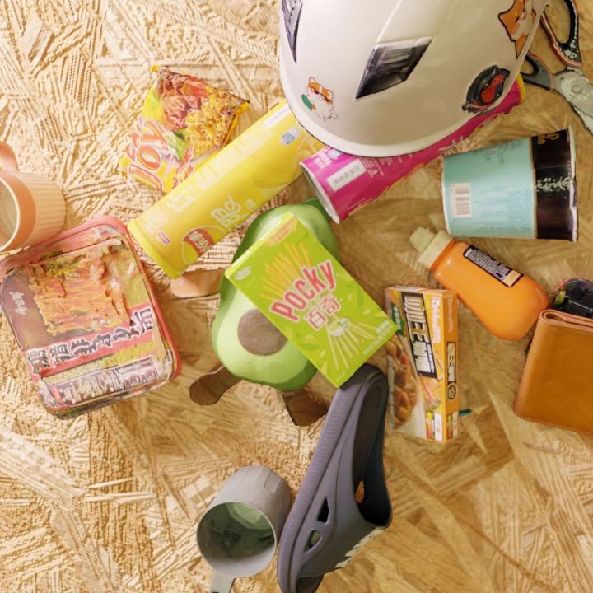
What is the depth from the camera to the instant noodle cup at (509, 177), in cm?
72.0
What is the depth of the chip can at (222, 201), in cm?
74.2
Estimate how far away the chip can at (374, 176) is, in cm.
71.4
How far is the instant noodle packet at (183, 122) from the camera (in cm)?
78.1
